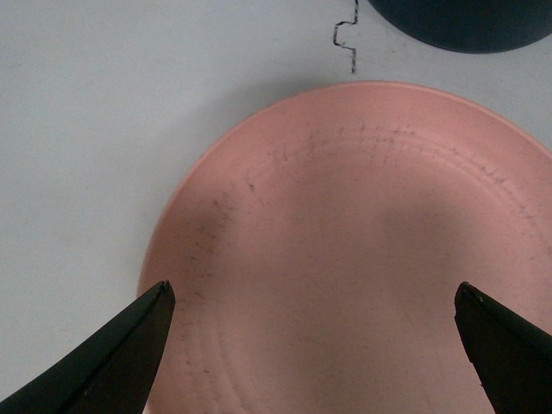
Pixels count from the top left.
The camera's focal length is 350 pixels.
Input: Is the spot at 296,300 nearer the camera than the spot at 97,164, or is it the reverse? Use a full sentence.
Output: Looking at the spot at 296,300 and the spot at 97,164, what sits nearer the lens is the spot at 296,300.
Input: distance camera the spot at 364,93
[mm] Use a full sentence.
Output: Along the camera's viewing axis, the spot at 364,93 is 179 millimetres out.
Input: how about the spot at 515,349, is it farther than 56 millimetres from the camera
Output: yes
Input: is the spot at 365,279 closer than 92 millimetres to the camera
Output: no
Input: I'm wondering how far the spot at 365,279 is from the spot at 364,93. [mm] Use a full sentence.
Output: Measured point to point, the spot at 364,93 and the spot at 365,279 are 97 millimetres apart.
Input: If you stretched a string from the spot at 515,349 straight to the spot at 97,164, how long would it be (mm)? Reply in plain English.
Output: Straight-line distance, the spot at 515,349 to the spot at 97,164: 210 millimetres.
